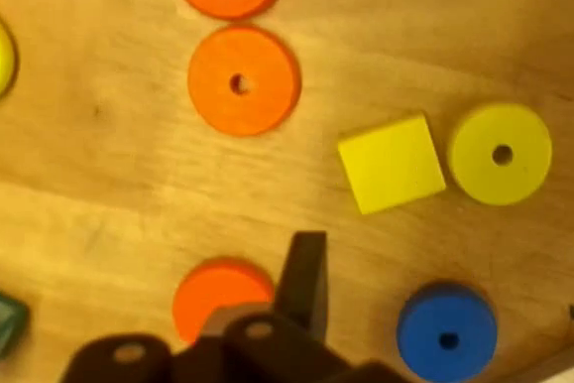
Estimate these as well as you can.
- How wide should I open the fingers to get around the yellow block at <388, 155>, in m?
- 0.032 meters.
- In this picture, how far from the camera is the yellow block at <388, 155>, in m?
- 0.252 meters.
